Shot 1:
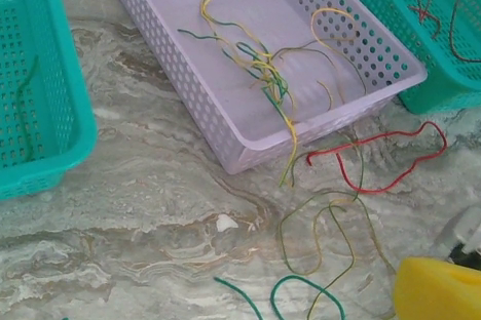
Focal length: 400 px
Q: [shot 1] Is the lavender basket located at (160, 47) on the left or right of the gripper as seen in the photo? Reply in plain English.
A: With respect to the fingers, the lavender basket located at (160, 47) is located on the left.
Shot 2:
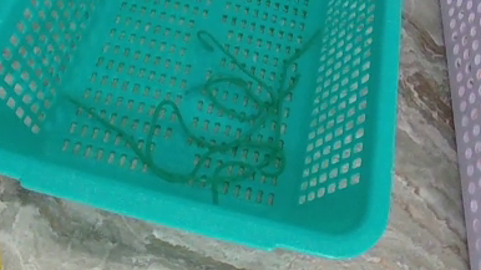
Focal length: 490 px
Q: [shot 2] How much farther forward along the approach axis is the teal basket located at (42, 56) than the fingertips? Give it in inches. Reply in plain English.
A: Only counting the approach direction, the teal basket located at (42, 56) is forward of the fingertip plane by 9.8 inches.
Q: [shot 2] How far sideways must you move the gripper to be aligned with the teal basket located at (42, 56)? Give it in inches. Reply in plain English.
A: The TCP must translate sideways to align with the teal basket located at (42, 56), by 5.6 inches left.
